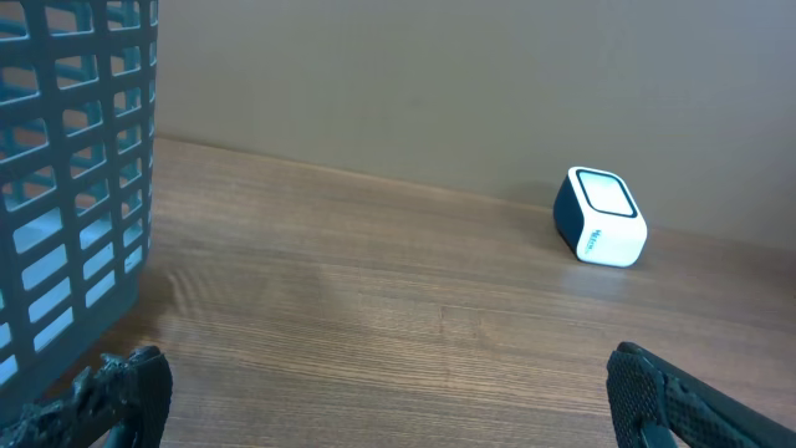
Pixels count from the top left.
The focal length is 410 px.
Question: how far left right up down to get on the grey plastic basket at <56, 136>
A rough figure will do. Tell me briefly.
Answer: About 16 centimeters to the left and 3 centimeters up.

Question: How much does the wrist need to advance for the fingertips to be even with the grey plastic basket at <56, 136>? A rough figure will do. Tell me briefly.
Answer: Roughly 11 centimeters.

